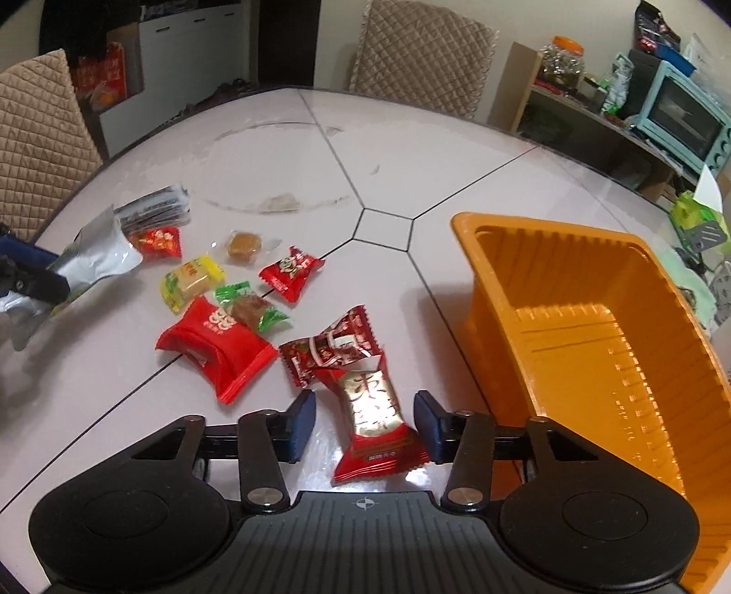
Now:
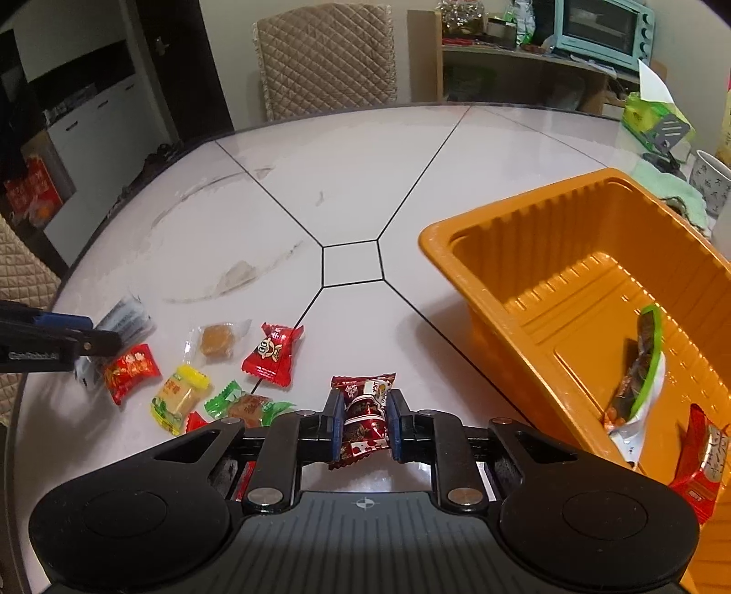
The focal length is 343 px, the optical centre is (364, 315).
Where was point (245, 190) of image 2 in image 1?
[312, 139]
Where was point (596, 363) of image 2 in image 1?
[566, 389]
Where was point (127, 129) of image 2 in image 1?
[212, 51]
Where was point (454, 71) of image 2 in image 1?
[537, 114]
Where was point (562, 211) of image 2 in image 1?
[580, 251]
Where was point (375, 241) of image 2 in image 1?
[411, 220]
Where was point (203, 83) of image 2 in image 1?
[299, 37]
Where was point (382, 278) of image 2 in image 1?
[406, 250]
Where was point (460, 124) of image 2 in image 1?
[521, 158]
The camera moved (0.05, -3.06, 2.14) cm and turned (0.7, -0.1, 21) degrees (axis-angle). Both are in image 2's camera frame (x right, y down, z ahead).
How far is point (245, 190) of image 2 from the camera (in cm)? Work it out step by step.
Match in image 1: (312, 139)
Lens distortion: too large to triangulate
Estimated depth ≈ 35.5 cm
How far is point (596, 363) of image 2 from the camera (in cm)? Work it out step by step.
Match in image 1: (566, 389)
Lens distortion: too large to triangulate
Estimated depth ≈ 18.3 cm
